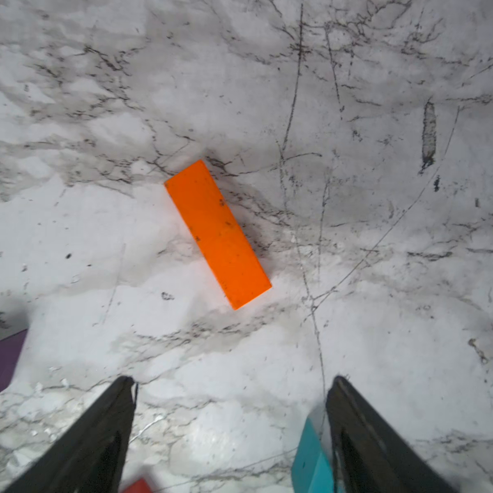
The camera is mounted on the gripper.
> Moving from the teal triangle to the lone orange bar, does the horizontal pixel coordinate increase?
no
> A person faces the camera. To push the lone orange bar toward the teal triangle, which way should they slide it, their right or left?
left
